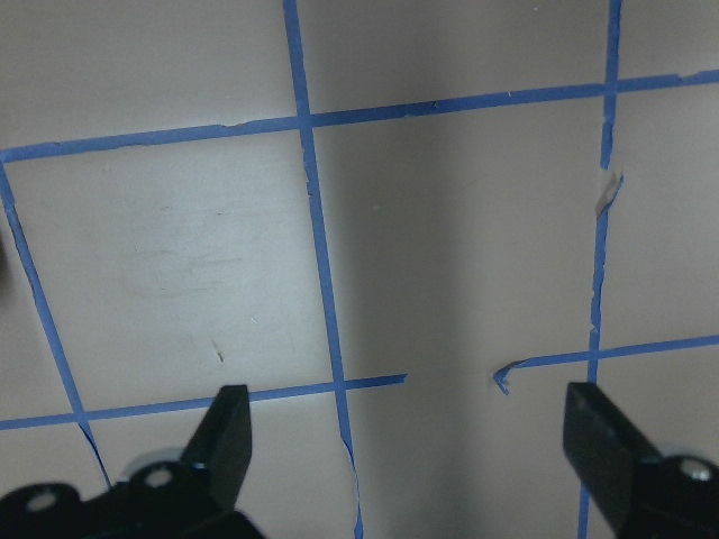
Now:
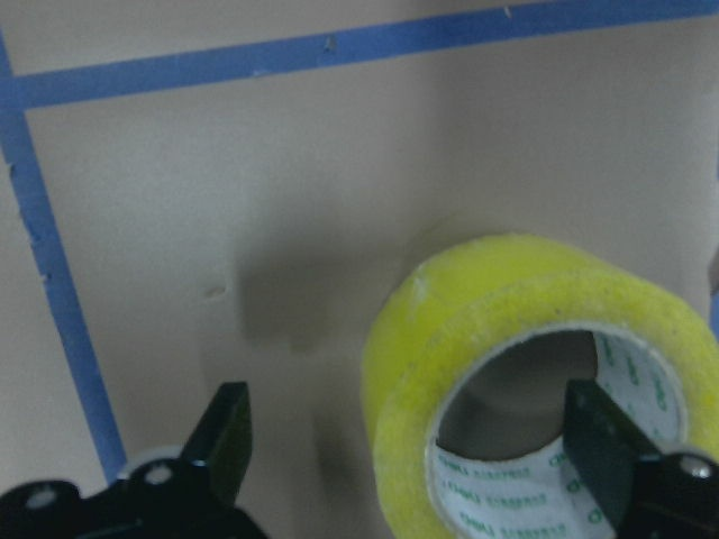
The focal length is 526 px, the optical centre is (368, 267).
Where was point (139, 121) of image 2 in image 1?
[356, 133]
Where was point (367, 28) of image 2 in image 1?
[451, 98]
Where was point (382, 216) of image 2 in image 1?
[451, 176]
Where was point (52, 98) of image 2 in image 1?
[323, 122]
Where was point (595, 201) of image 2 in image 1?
[544, 174]
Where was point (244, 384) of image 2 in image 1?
on the gripper
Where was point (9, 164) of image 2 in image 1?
[303, 148]
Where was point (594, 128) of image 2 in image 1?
[545, 142]
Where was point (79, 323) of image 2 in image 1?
[320, 216]
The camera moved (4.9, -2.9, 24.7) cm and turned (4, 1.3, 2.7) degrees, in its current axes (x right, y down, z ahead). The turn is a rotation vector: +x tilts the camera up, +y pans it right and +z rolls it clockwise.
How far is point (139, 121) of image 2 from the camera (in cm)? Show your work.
Match in image 1: (356, 133)
Lens distortion: small
Without the rotation = (356, 133) rotated by (-4, -1.3, -2.7) degrees = (339, 172)
Shift in x = 339 - 139 = 200 px
Pixels from centre = 339 - 368 = -29 px
Depth = (focal length * move right - pixels from centre * move ahead) / shift = (526 * 4.9 - (-29) * 24.7) / 200 = (2577.4 - (-716.3)) / 200 = 3293.7 / 200 = 16.5 cm
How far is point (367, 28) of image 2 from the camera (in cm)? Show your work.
Match in image 1: (451, 98)
Lens distortion: small
Without the rotation = (451, 98) rotated by (-4, -1.3, -2.7) degrees = (430, 135)
Shift in y = 135 - 28 = 107 px
Pixels from centre = 135 - 267 = -132 px
Depth = (focal length * move down - pixels from centre * move ahead) / shift = (526 * (-2.9) - (-132) * 24.7) / 107 = (-1525.4 - (-3260.4)) / 107 = 1735 / 107 = 16.2 cm
